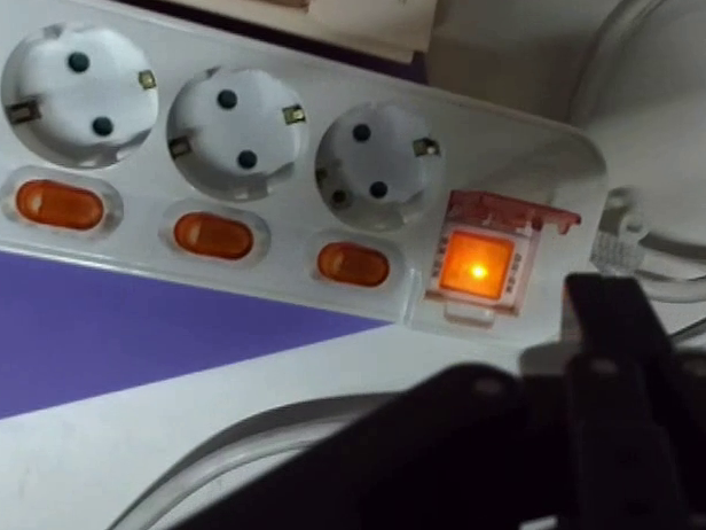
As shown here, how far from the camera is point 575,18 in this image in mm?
292

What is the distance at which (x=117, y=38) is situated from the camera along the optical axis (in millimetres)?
237

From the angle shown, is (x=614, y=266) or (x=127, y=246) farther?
(x=614, y=266)

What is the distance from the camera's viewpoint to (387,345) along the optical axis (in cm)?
30.8

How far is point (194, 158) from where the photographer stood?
25.9cm

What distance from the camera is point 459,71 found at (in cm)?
29.1

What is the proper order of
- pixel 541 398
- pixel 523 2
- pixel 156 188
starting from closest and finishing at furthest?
pixel 541 398 < pixel 156 188 < pixel 523 2

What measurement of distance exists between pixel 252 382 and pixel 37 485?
0.078 metres

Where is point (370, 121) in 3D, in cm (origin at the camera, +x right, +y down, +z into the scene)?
(0.6, -4.5, 26.5)

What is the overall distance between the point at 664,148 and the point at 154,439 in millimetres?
213

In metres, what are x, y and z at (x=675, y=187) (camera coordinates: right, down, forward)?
(0.125, -0.030, 0.312)

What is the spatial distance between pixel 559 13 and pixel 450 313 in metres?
0.116

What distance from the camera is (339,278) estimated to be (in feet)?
0.854

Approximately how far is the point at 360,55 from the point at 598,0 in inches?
3.62

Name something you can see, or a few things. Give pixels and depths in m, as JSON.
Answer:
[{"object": "long white power strip", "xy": [508, 148], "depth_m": 0.254}]

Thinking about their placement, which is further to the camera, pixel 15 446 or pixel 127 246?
pixel 15 446

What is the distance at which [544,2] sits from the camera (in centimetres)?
29.0

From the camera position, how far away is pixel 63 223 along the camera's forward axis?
245 mm
